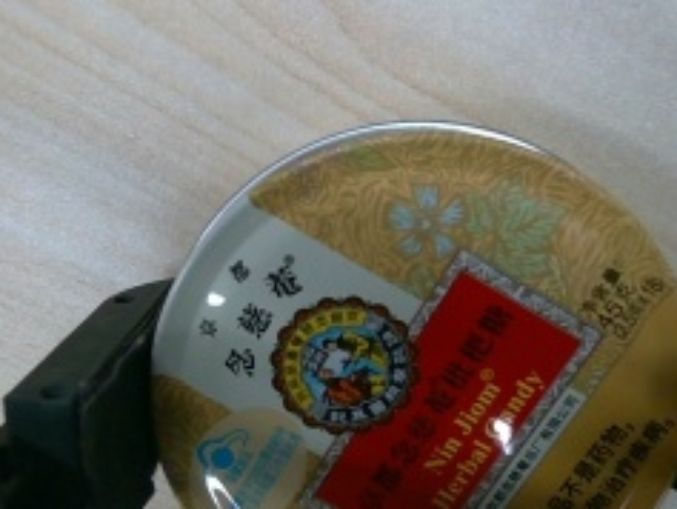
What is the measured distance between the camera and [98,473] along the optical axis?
6.4 centimetres

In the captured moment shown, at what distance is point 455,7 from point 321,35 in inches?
0.77

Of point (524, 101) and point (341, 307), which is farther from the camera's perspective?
point (524, 101)

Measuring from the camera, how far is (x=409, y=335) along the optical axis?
0.067 meters

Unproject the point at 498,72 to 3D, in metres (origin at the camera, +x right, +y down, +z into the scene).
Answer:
(0.024, -0.027, 0.091)

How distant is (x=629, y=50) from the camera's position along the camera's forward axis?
9.0 cm

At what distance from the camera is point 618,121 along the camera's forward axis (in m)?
0.092

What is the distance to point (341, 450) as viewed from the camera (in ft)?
0.228

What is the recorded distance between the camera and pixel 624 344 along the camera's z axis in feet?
0.221

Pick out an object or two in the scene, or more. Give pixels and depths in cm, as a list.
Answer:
- round candy tin (421,373): 6.8 cm

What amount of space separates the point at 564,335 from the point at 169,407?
0.147 feet

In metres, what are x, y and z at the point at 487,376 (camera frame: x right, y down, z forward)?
(0.016, 0.013, 0.067)

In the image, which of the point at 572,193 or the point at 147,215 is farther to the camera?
the point at 147,215

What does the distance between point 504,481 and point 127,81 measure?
7.8 cm

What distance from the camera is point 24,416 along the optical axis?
62 millimetres

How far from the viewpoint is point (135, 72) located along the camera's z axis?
93 mm

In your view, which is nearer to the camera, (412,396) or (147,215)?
(412,396)
